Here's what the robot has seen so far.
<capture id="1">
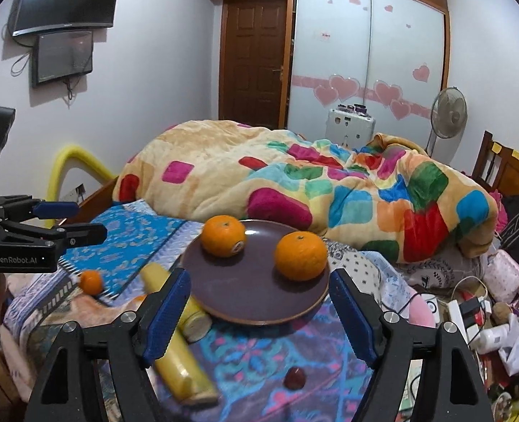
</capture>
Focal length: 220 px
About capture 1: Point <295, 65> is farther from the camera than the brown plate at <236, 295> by 1.44 m.
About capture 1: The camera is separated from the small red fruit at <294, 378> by 0.16 m.
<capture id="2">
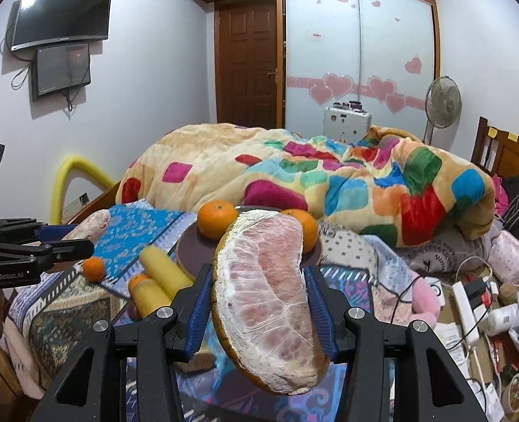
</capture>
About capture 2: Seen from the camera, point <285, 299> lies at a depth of 0.10 m.
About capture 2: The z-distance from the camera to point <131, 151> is 1.51 m.
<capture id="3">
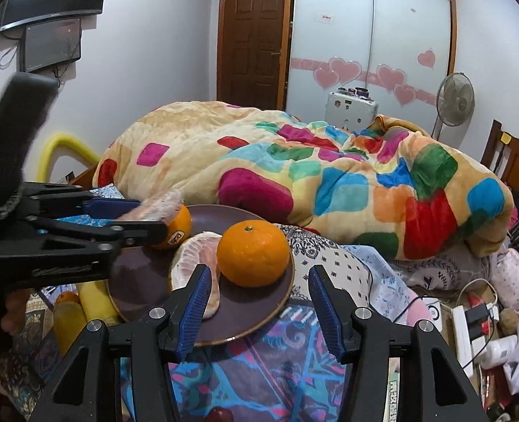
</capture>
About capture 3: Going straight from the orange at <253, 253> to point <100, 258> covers 0.12 m.
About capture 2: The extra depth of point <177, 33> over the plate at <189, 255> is 1.34 m.
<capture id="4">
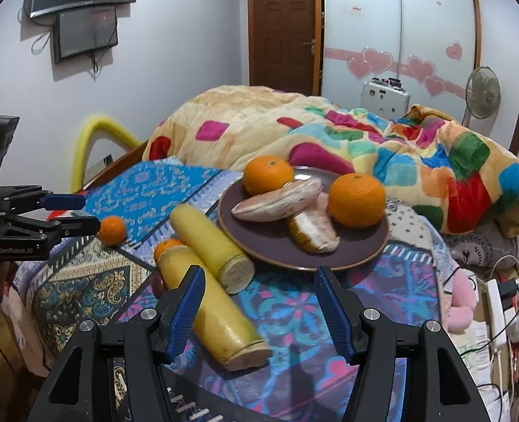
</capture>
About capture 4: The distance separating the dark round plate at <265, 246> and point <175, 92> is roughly 1.81 m.
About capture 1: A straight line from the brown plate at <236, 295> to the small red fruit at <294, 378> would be 0.12 m long.
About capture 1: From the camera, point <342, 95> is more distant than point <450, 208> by 1.30 m.
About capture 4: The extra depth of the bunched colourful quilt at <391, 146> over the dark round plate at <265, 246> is 0.30 m.
